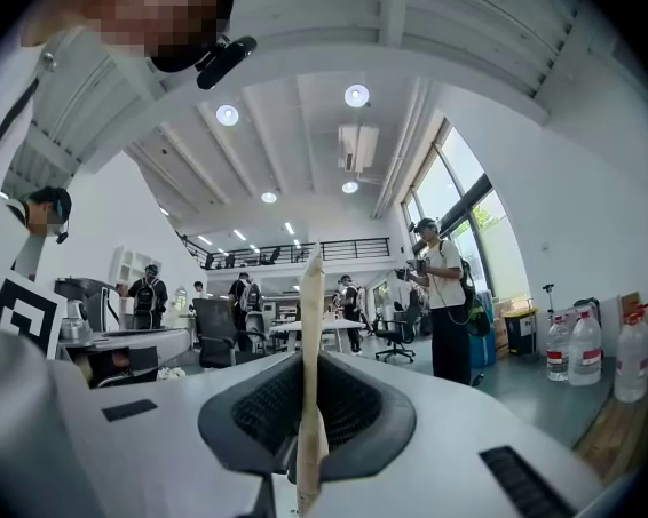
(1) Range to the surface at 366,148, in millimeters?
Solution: 4147 mm.
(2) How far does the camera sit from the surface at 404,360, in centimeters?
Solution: 219.9 cm.
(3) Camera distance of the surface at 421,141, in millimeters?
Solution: 3265 mm.
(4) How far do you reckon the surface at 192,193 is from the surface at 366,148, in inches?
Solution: 267.6 in.
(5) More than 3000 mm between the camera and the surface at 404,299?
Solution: Yes.
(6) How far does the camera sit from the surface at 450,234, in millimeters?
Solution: 3406 mm.
